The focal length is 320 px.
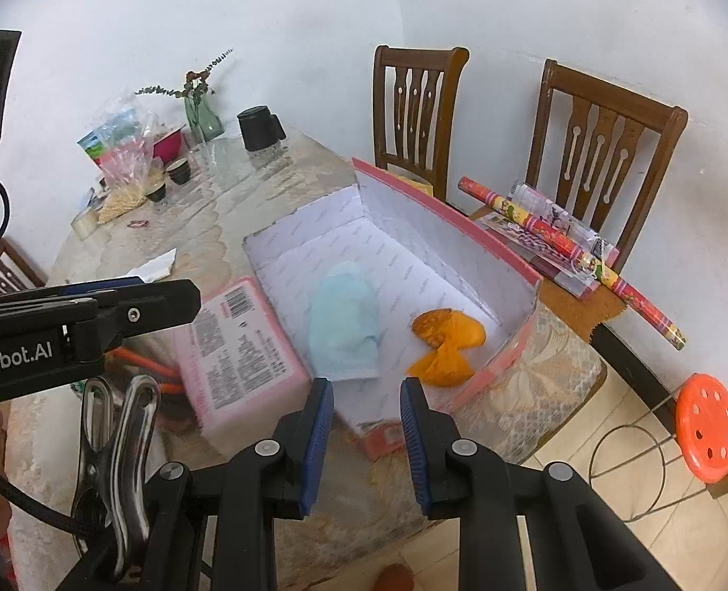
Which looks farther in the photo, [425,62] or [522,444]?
[425,62]

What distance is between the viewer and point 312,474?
7.3 cm

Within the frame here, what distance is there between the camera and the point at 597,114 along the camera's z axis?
21.66 inches

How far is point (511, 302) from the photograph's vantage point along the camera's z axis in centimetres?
23.9

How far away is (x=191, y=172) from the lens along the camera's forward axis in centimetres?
69.7

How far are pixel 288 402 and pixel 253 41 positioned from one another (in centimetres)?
132.2

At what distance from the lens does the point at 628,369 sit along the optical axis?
851 millimetres

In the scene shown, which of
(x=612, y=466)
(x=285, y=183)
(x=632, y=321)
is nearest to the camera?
(x=285, y=183)

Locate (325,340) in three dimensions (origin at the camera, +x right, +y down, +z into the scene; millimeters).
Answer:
(-32, 36, 259)

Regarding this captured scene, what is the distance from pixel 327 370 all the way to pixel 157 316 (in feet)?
0.51

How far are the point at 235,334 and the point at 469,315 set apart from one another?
20.9cm

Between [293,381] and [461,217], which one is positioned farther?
[461,217]

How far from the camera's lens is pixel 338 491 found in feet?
0.67

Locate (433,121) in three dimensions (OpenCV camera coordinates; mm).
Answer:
(223, -567, 912)

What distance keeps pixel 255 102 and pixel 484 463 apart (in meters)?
1.39

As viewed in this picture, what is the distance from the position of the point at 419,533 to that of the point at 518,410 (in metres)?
0.12

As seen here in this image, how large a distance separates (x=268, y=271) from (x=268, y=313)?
0.14 m

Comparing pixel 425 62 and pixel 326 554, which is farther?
pixel 425 62

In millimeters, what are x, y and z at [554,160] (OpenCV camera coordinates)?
(544, -395, 747)

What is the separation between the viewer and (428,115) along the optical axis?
2.943 feet

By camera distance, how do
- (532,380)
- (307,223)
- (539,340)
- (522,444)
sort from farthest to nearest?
1. (307,223)
2. (539,340)
3. (532,380)
4. (522,444)

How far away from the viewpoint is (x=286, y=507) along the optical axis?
0.206ft

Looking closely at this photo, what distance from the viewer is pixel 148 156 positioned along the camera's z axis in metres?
0.67
